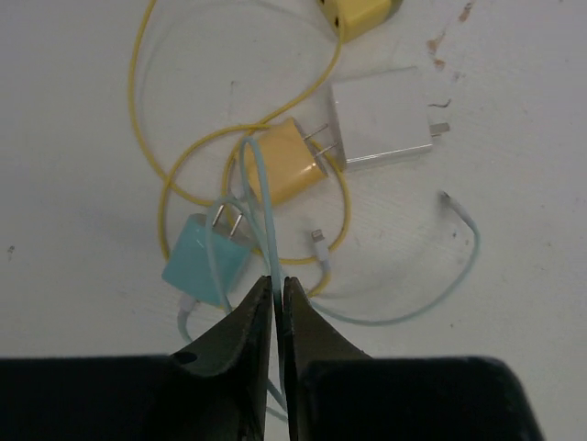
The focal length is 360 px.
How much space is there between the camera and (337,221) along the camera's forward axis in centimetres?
24.5

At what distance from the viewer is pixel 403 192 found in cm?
24.6

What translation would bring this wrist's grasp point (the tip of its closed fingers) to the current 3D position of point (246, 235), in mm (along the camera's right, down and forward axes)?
(-28, -16, 93)

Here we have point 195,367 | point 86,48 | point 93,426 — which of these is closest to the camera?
point 93,426

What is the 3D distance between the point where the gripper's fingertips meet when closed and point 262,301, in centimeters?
3.6

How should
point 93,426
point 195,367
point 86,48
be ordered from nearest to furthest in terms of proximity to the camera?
point 93,426 → point 195,367 → point 86,48

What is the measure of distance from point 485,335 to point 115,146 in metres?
0.286

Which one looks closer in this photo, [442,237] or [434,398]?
[434,398]

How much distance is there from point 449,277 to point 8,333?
0.301 metres

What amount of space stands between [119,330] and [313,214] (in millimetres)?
152

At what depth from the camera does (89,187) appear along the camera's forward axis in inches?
9.32

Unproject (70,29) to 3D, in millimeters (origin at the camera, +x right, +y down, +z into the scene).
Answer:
(-153, -129, 235)

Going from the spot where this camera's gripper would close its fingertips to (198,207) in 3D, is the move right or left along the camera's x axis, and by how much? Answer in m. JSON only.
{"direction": "left", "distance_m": 0.060}

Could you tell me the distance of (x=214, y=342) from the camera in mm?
84

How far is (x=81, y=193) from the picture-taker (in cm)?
23.7

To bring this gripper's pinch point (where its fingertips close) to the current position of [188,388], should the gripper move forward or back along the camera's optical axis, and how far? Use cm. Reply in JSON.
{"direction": "back", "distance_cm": 11.0}

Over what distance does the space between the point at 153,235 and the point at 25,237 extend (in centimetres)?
8.5

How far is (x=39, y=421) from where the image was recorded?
30 mm

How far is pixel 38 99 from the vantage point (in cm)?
23.5

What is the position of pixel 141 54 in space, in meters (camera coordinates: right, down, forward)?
(-0.106, -0.113, 0.237)

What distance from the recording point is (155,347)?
0.788 feet

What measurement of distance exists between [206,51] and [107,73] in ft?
0.221

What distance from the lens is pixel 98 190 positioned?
237mm

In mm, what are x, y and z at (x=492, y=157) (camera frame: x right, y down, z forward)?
(135, -46, 249)

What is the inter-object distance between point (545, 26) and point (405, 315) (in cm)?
22.6

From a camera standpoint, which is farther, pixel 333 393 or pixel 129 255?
pixel 129 255

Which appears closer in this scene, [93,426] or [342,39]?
[93,426]
